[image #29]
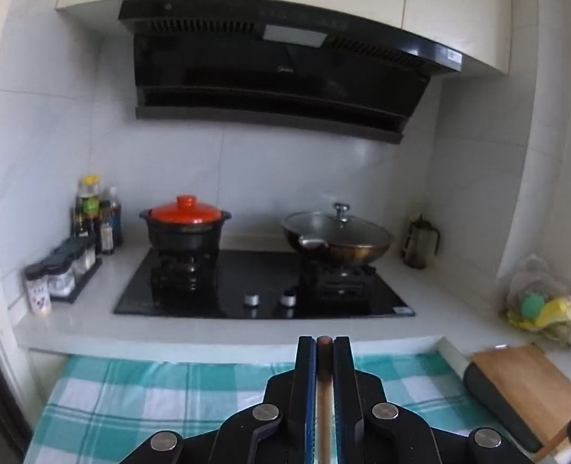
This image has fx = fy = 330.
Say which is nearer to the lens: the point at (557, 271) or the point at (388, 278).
the point at (557, 271)
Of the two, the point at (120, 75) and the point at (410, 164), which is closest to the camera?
the point at (120, 75)
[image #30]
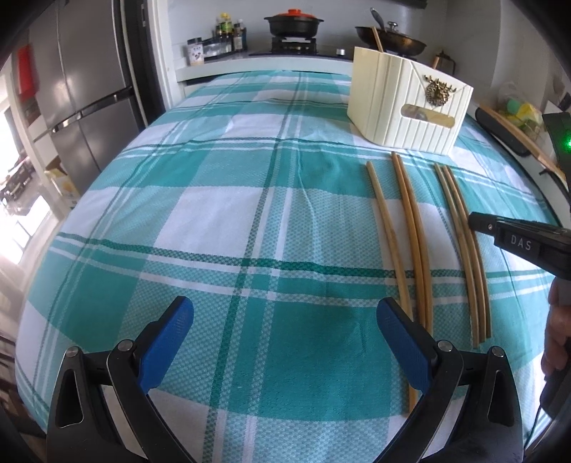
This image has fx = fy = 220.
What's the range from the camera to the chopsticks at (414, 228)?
158 millimetres
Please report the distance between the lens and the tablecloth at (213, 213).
175 millimetres
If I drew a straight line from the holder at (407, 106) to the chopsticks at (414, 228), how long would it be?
163 millimetres
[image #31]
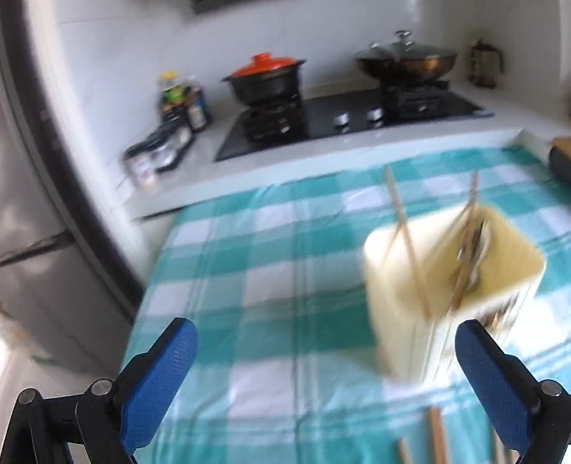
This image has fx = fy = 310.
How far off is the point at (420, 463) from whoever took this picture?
211 millimetres
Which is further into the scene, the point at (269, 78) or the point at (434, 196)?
the point at (269, 78)
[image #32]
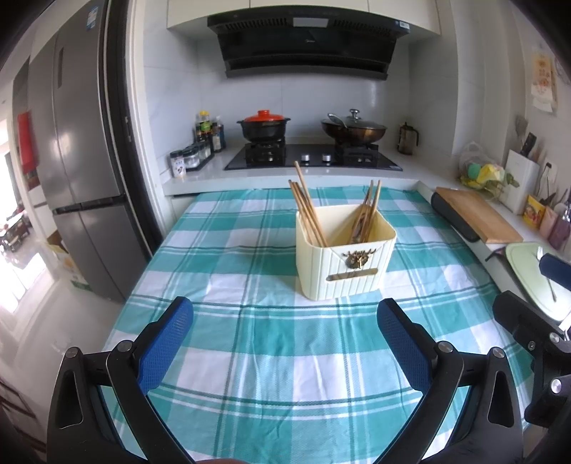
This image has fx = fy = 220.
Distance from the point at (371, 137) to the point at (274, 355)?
909 millimetres
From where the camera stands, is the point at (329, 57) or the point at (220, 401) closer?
the point at (220, 401)
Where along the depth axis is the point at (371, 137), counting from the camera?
844 millimetres
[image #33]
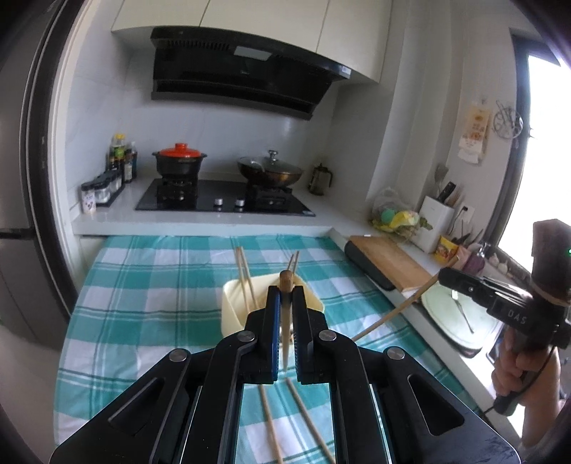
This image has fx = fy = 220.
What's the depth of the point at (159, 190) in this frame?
796 millimetres
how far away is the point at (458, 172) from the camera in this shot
817 millimetres
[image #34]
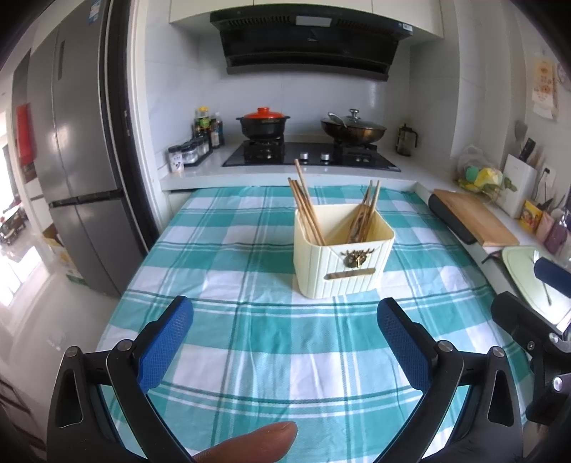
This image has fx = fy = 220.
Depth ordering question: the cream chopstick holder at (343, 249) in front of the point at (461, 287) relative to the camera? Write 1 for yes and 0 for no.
1
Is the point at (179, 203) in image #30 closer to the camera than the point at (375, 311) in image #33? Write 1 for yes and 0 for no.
1
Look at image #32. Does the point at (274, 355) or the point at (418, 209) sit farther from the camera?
the point at (418, 209)
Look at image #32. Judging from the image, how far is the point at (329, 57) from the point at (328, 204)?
828 millimetres
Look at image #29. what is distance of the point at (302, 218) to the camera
951 millimetres
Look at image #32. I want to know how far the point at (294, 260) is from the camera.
477 millimetres
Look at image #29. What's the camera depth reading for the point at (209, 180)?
1093 millimetres
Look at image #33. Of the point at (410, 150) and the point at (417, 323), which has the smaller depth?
the point at (417, 323)
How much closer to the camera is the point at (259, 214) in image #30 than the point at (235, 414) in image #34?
44 millimetres
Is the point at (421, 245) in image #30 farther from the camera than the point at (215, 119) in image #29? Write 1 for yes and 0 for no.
0
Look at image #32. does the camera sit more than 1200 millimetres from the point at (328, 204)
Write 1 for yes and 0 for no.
0
